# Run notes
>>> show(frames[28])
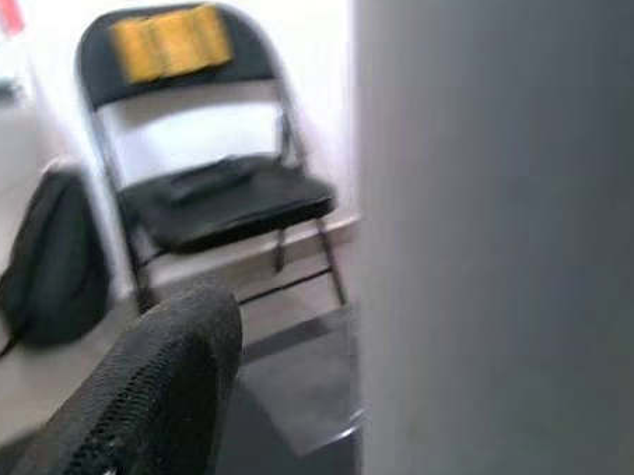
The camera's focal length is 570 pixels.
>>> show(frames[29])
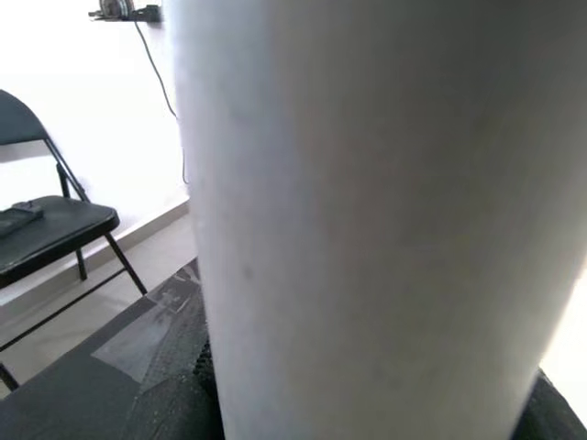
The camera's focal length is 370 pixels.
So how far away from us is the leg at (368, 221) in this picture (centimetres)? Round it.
Approximately 5 centimetres.

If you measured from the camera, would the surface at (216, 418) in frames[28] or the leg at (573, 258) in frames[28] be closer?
The leg at (573, 258) in frames[28].

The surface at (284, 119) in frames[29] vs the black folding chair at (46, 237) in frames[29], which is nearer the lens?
The surface at (284, 119) in frames[29].

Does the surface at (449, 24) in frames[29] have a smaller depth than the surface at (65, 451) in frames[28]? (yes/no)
Yes.

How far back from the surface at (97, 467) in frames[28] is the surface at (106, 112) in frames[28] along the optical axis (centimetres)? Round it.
Approximately 96 centimetres.

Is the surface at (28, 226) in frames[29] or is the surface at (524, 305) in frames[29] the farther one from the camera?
The surface at (28, 226) in frames[29].

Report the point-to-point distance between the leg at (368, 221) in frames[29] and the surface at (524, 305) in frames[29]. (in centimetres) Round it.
Approximately 3 centimetres.

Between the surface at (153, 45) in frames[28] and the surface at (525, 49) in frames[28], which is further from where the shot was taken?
The surface at (153, 45) in frames[28].

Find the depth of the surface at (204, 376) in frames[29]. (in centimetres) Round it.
Approximately 7 centimetres.

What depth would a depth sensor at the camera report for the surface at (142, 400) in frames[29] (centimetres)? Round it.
Approximately 6 centimetres.

